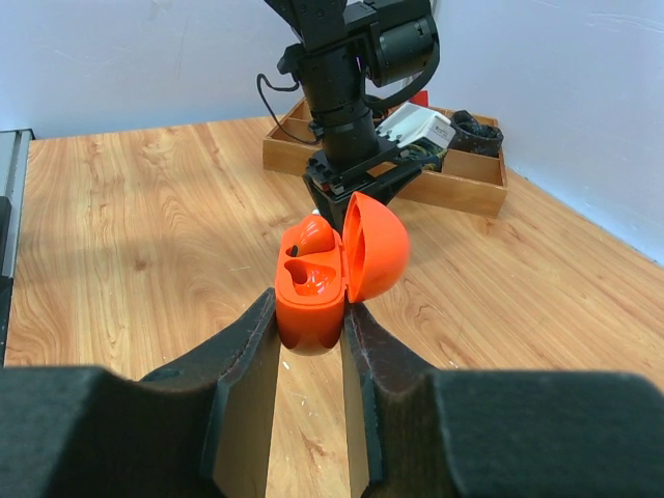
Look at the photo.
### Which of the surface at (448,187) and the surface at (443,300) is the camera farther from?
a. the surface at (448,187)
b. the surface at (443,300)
a.

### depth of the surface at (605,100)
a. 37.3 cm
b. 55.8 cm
b.

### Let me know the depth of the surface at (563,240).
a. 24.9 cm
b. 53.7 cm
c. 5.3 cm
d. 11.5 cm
b.

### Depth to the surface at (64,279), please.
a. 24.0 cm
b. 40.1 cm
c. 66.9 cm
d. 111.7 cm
b.

